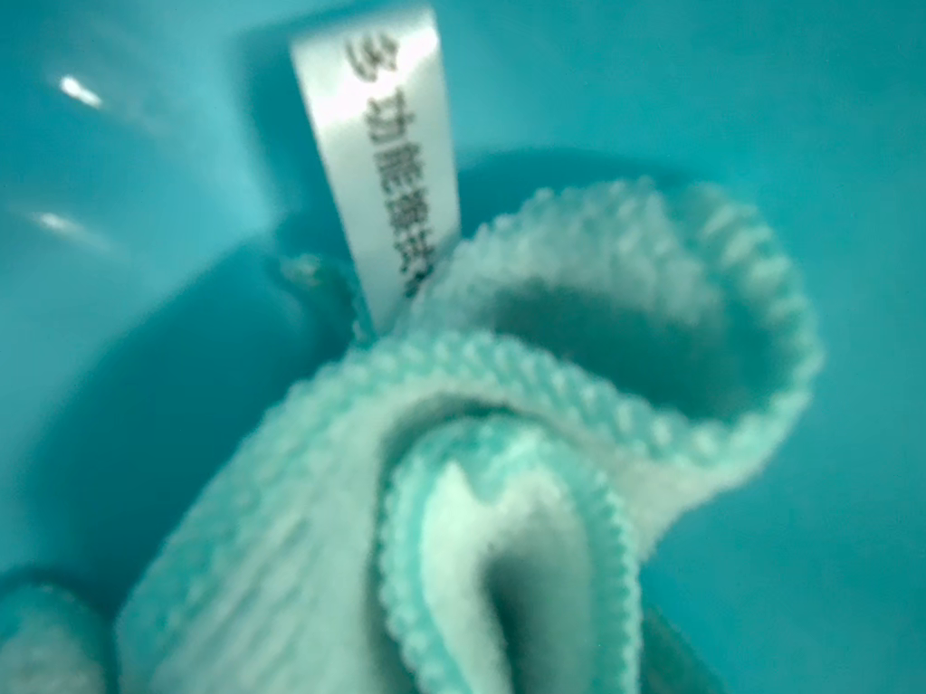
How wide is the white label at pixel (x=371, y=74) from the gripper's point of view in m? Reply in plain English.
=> The real width of the white label at pixel (x=371, y=74) is roughly 0.013 metres.
